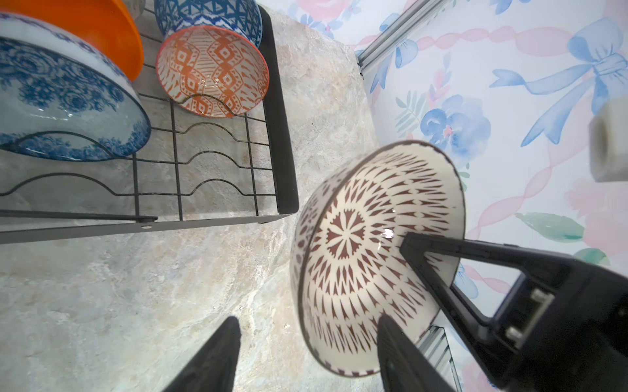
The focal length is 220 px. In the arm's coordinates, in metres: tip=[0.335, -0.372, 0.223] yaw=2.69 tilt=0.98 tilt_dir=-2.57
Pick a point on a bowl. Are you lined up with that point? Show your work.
Bowl: pixel (374, 254)
Going straight down, the gripper lands at: (306, 328)
Error right in the picture ~ 0.074 m
Error up in the picture ~ 0.035 m
Picture right, in the arm's axes = (cos(yaw), sin(yaw)) = (cos(2.69), sin(2.69)) = (-0.900, 0.436)
Picture up, in the arm's axes = (-sin(yaw), cos(yaw)) = (-0.436, -0.900)
Move = error right * picture right + error up * picture up = 0.074 * (-0.900, 0.436) + 0.035 * (-0.436, -0.900) = (-0.082, 0.001) m
Target = tip + move = (0.335, -0.372) + (-0.082, 0.001) = (0.253, -0.371) m
Distance to move = sqrt((-0.082)**2 + 0.001**2) = 0.082 m
Lined up (within 0.02 m)? 0.082 >= 0.02, so no
